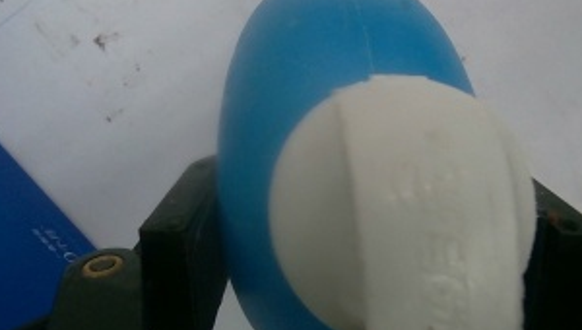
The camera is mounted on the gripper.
Which of the white cap near column 402, row 214 and the blue bottle near column 315, row 68 is the camera farther from?
The blue bottle
I'd like to know which is nearer the camera: the spot at pixel column 303, row 22 or the spot at pixel column 109, row 94.
The spot at pixel column 303, row 22
does the spot at pixel column 183, row 72 sit further than 38 cm away from the lens
No
How much is the distance from the white cap near column 402, row 214 to the blue bottle near column 315, row 68 (centimeters)?
4 cm
How far into the scene is the spot at pixel column 274, row 74, counting from the camera (centimeters)?
7 cm
Determine whether the spot at pixel column 210, row 99 is located at a distance greater than 18 cm from the camera.
Yes
Compared with the spot at pixel column 400, row 24, is the spot at pixel column 22, row 105 farther from the camera?
Yes
